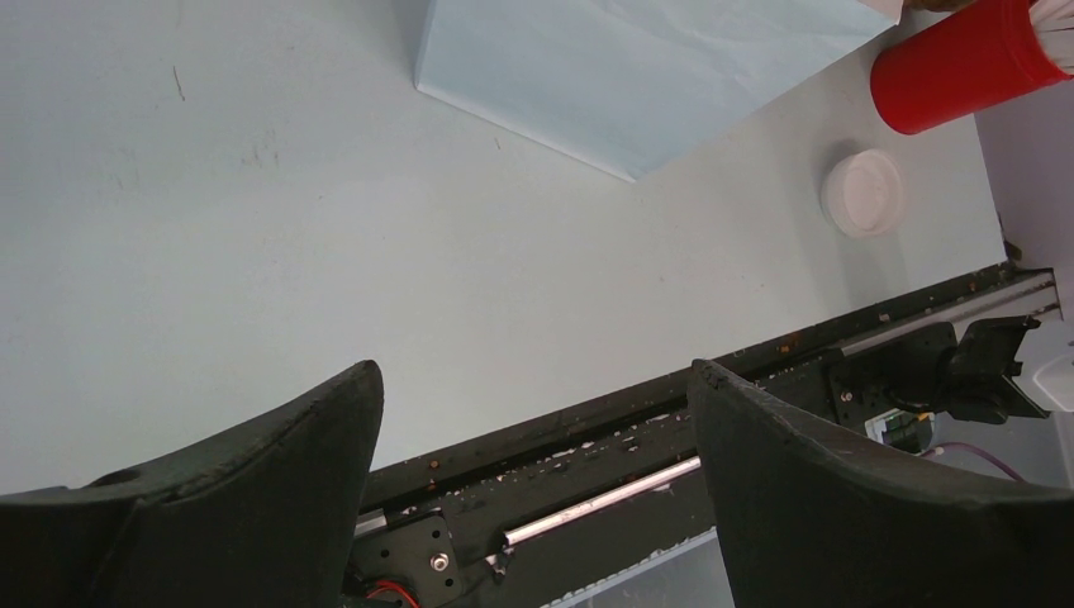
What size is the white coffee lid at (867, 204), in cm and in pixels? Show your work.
Actual span ≈ 8.9 cm
Endpoints: (850, 157), (878, 234)
Span in pixels = sqrt((878 - 850)^2 + (234 - 157)^2) = 82 px
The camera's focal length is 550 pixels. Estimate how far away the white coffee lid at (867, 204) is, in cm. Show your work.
Depth = focal length * actual span / span in pixels = 550 * 8.9 / 82 = 59.7 cm
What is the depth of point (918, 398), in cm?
55.2
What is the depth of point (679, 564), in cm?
50.2
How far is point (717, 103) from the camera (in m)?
0.350
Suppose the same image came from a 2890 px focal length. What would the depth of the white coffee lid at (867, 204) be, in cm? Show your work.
Depth = focal length * actual span / span in pixels = 2890 * 8.9 / 82 = 313.7 cm
